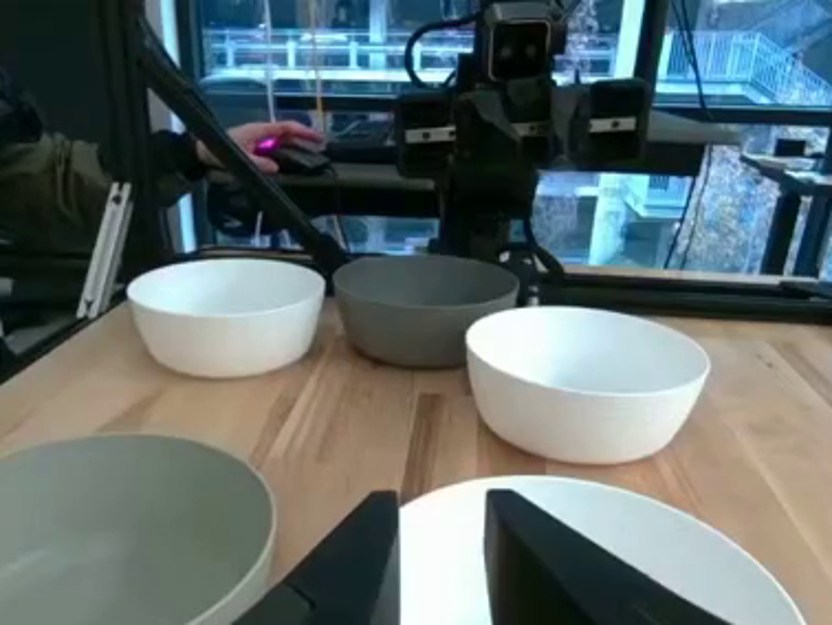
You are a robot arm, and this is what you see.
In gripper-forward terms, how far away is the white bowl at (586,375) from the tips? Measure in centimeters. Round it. approx. 41 centimeters
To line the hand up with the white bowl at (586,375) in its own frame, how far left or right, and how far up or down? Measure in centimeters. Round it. right by 14 centimeters, then down by 12 centimeters
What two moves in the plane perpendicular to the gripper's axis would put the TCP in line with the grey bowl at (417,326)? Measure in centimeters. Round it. right by 2 centimeters, then down by 9 centimeters
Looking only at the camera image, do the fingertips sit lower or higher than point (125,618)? higher
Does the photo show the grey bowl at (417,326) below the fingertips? no
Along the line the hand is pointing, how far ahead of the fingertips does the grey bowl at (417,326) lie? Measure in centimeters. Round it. approx. 44 centimeters
